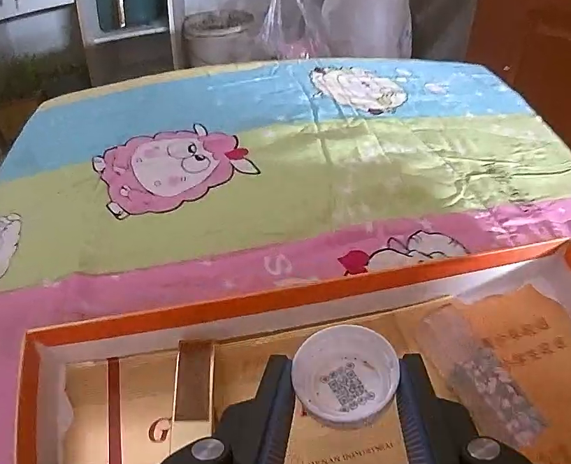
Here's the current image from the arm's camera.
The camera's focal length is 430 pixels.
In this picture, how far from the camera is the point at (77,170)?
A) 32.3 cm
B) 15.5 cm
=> A)
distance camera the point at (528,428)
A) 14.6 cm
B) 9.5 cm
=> A)
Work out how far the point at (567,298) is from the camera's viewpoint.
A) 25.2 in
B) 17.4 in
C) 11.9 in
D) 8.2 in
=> D)
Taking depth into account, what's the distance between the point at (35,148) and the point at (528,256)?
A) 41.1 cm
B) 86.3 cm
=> A)
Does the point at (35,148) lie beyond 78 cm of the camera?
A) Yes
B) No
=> B)
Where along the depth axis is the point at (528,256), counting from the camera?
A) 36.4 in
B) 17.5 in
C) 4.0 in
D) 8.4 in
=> D)
